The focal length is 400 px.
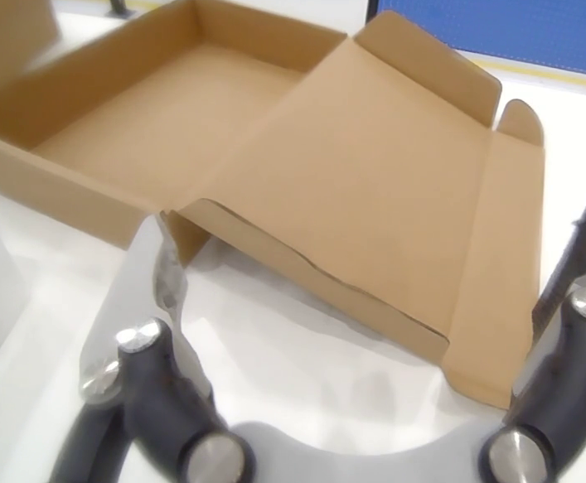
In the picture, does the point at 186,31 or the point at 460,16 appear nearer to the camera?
the point at 186,31

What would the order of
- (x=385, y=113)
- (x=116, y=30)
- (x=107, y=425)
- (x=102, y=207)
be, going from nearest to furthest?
1. (x=107, y=425)
2. (x=102, y=207)
3. (x=385, y=113)
4. (x=116, y=30)

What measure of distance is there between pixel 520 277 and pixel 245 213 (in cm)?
22.7

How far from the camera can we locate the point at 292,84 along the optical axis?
0.486 metres

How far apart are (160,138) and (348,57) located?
21.8 cm

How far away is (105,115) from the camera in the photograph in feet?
1.451

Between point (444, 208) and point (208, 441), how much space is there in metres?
0.303

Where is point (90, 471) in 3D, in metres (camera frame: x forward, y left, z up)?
(0.083, 0.036, -0.042)

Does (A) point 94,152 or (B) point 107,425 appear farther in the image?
(A) point 94,152

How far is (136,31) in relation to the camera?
45.1 cm

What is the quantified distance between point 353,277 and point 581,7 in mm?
2486

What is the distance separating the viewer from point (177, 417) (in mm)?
77

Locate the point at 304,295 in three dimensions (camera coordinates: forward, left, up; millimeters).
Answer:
(311, -8, -41)

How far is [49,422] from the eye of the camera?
0.265m

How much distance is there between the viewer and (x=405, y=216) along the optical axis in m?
0.309

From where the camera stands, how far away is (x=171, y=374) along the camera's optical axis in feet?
0.271

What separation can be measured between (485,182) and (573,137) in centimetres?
19.1

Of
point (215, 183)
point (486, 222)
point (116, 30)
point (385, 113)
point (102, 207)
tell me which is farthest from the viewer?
point (116, 30)

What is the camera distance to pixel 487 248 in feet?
1.050

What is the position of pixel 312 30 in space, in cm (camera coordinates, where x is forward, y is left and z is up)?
(45.6, -1.8, 25.1)

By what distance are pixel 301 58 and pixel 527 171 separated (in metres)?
0.306

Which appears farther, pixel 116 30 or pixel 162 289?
pixel 116 30

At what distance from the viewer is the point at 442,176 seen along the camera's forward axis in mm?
353
